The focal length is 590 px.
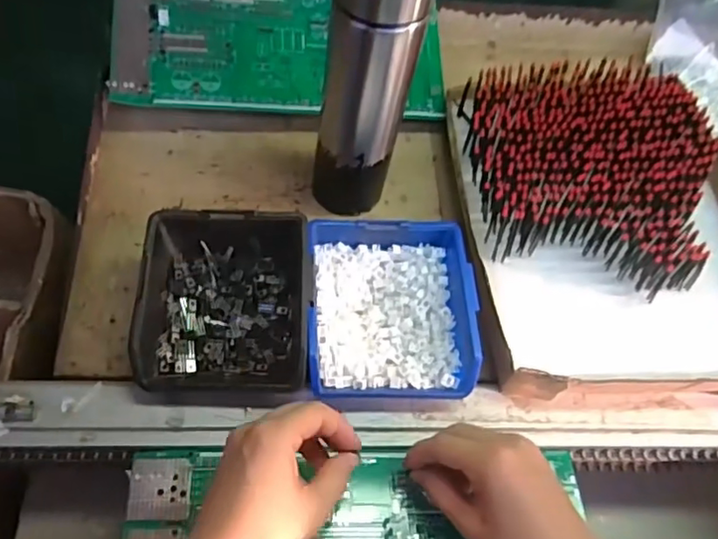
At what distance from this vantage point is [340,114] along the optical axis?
0.444 meters

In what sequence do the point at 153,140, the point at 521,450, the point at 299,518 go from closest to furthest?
the point at 299,518 → the point at 521,450 → the point at 153,140

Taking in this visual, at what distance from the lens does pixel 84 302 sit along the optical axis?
0.450 m

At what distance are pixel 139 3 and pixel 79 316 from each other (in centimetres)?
28.7

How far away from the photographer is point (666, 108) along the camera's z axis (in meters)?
0.530

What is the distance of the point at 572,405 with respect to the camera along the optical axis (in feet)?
1.447

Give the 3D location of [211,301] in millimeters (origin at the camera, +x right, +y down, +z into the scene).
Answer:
(-114, 25, 442)

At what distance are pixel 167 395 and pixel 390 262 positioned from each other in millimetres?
195

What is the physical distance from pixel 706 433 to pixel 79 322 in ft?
1.589

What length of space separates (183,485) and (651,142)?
1.489 ft

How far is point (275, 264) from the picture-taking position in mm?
456

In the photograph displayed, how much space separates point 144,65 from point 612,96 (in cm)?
41.0

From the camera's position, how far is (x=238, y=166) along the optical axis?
0.540 meters

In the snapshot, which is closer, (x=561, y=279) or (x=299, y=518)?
(x=299, y=518)

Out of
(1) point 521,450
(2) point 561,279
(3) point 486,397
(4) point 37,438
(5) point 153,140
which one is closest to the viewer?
(1) point 521,450

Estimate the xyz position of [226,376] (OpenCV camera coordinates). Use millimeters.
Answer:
(-97, 78, 415)

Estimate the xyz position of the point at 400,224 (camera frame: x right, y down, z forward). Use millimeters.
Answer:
(30, -33, 450)

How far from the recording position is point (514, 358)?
0.419 meters

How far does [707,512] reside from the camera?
0.503 meters

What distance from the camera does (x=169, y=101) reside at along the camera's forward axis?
1.698 feet

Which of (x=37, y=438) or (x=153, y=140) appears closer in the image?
(x=37, y=438)

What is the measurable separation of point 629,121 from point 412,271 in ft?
0.758

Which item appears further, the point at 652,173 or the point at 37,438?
the point at 652,173
